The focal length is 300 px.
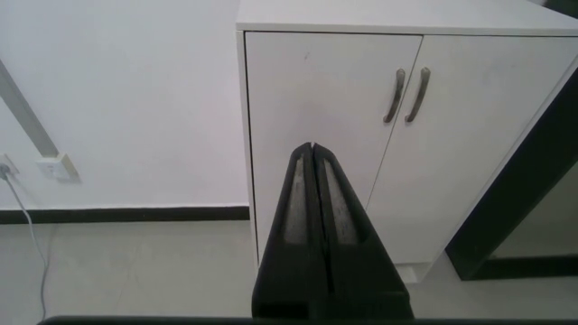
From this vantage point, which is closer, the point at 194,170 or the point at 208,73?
the point at 208,73

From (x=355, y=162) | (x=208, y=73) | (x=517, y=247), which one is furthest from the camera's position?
(x=517, y=247)

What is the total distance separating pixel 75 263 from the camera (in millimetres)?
846

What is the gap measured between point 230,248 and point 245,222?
0.10 m

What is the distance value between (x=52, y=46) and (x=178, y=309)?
0.67 meters

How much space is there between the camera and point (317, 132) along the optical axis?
45.0 centimetres

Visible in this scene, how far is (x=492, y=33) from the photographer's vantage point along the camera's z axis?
366mm

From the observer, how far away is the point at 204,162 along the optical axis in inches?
31.45

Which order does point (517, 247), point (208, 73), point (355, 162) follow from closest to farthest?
1. point (355, 162)
2. point (208, 73)
3. point (517, 247)

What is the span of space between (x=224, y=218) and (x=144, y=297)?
0.30m

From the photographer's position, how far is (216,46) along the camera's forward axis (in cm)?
60.0

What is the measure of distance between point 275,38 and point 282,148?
0.553 ft

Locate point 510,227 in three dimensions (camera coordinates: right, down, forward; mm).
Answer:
(496, 137, 650)

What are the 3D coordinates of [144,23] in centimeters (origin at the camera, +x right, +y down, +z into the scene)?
(-27.3, -27.4, 56.6)

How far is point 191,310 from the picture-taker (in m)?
0.77

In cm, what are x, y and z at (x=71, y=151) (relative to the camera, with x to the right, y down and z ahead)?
(-55.0, -3.9, 75.1)

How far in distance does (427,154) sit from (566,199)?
0.42 meters

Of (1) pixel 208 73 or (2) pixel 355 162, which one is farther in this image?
(1) pixel 208 73

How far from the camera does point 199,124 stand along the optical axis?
71.8 cm

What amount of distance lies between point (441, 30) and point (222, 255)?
0.78 meters

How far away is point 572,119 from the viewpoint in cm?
52.7

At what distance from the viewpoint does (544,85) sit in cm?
42.2

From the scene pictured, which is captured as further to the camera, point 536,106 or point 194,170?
point 194,170
